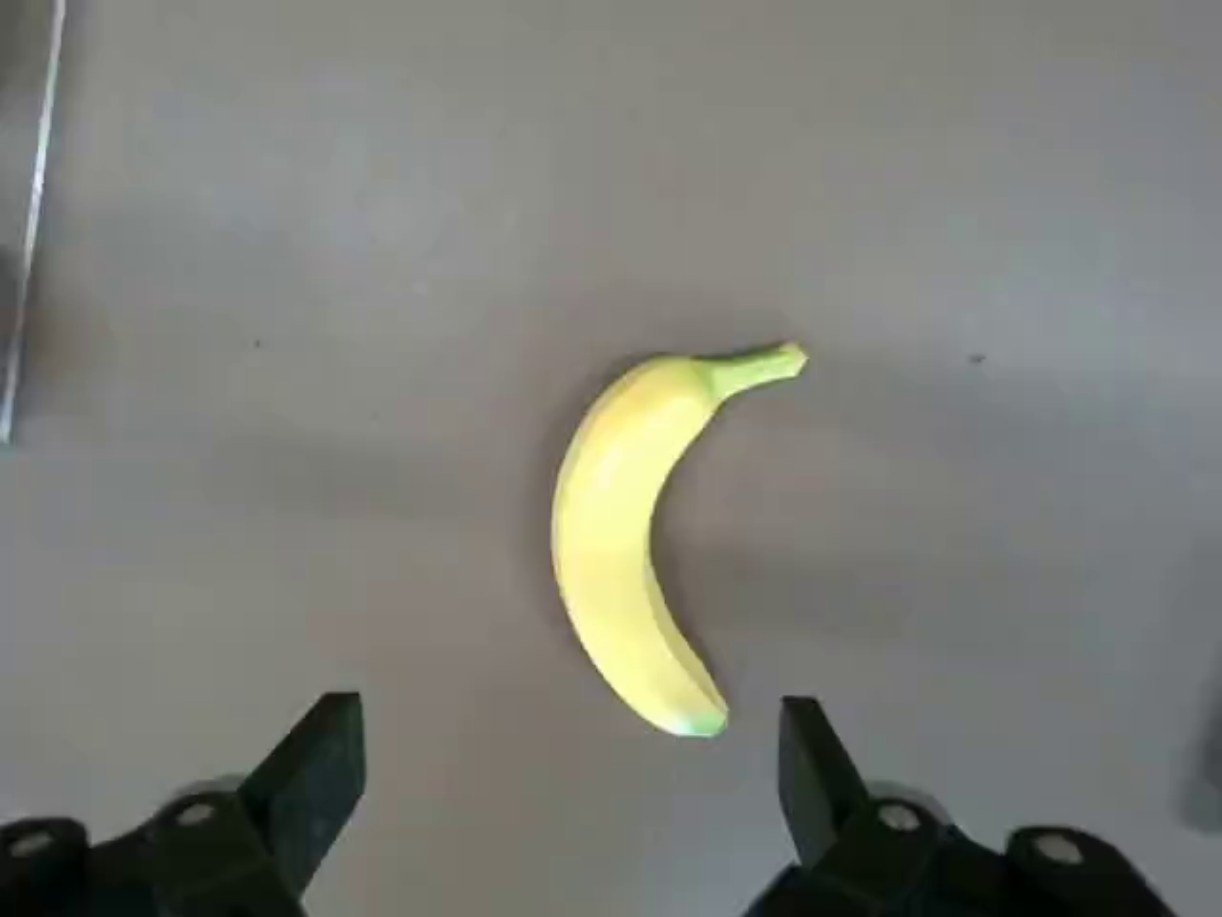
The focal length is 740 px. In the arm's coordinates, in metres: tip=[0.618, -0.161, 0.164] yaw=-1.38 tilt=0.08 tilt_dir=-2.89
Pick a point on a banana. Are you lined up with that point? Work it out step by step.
Banana: at (642, 533)
Where the gripper would land: (597, 526)
Error right in the image ≈ 0.017 m
Error up in the image ≈ -0.004 m
Image right, in the arm's axes = (cos(yaw), sin(yaw)) = (cos(-1.38), sin(-1.38)) = (0.190, -0.982)
Image up, in the arm's axes = (-sin(yaw), cos(yaw)) = (0.982, 0.190)
Move = error right × image right + error up × image up = 0.017 × (0.190, -0.982) + (-0.004) × (0.982, 0.190) = (-0.001, -0.017) m
Target = tip + move = (0.618, -0.161) + (-0.001, -0.017) = (0.617, -0.178) m
Distance to move = √((-0.001)² + (-0.017)²) = 0.017 m
Lined up (within 0.02 m)? 0.017 < 0.02, so yes
